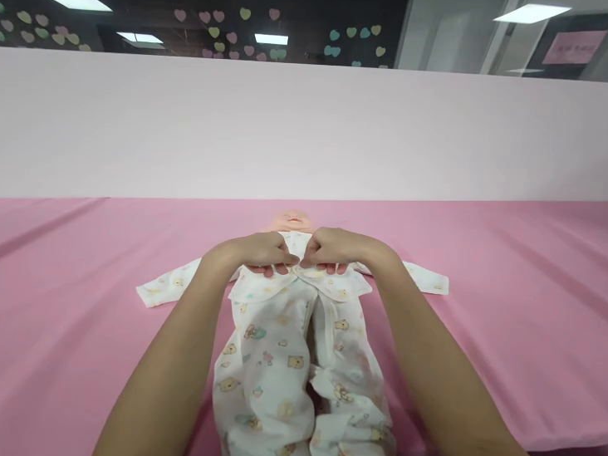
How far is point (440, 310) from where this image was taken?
15.98 inches

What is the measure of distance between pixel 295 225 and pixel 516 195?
79.7 cm

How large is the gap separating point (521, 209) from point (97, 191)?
141.9cm

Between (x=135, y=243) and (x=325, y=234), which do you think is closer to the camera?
(x=325, y=234)

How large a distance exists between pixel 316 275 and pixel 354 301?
0.070 m

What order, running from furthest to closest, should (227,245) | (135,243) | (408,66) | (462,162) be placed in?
(408,66), (462,162), (135,243), (227,245)

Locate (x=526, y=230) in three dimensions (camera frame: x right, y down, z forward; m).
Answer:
(0.662, 0.013, 0.770)

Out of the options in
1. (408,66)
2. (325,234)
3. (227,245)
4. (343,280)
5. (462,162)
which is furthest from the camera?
(408,66)

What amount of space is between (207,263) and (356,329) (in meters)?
0.203

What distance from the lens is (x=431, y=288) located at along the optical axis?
44.3cm

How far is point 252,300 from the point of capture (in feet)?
1.093

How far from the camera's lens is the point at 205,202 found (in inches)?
31.55

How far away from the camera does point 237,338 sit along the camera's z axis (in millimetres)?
328

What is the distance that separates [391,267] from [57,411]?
1.238 feet

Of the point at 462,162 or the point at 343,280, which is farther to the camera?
the point at 462,162

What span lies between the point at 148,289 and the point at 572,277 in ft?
2.646

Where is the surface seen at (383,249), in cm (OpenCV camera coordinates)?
(8.0, 2.9, 26.3)

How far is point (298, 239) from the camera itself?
0.416 meters

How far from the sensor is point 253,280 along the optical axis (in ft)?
1.174

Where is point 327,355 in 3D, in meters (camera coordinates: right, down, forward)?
(0.024, 0.178, 0.272)

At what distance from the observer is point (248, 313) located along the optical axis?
12.53 inches

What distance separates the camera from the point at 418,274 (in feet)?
1.577

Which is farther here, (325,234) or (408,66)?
(408,66)
